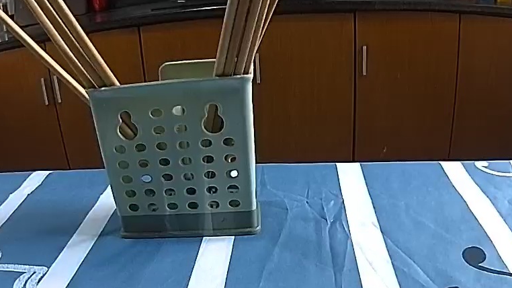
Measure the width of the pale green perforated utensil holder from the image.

128 mm.

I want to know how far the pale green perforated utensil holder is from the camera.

347 mm.

